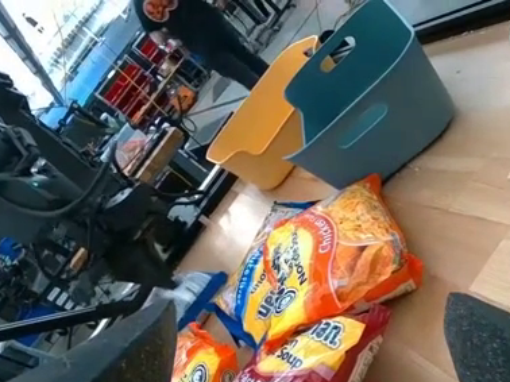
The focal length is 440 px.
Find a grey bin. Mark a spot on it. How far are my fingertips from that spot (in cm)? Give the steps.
Where the fingertips would meet: pixel (315, 316), depth ≈ 10.9 cm
Grey bin: pixel (374, 105), depth ≈ 33.9 cm
Ahead = object depth − fingertip depth = 33.9 − 10.9 = 23.0 cm
Right of the fingertips ≈ 6.8 cm
Down from the fingertips ≈ -12.4 cm
Total distance = √(ahead² + right² + down²) = √(23.0² + 6.8² + (-12.4)²) = 27.0 cm
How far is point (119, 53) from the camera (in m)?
3.310
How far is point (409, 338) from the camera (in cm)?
26.9
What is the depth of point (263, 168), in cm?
56.3
